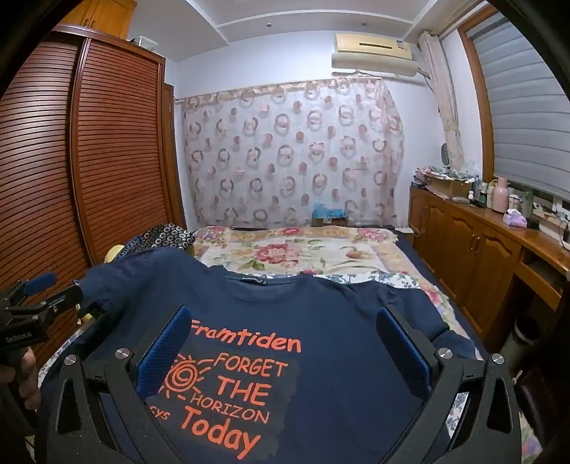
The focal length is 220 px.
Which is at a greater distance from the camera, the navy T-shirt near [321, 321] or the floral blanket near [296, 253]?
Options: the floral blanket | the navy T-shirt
the floral blanket
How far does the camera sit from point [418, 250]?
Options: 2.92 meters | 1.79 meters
1.79 meters
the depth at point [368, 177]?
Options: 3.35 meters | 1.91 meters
1.91 meters
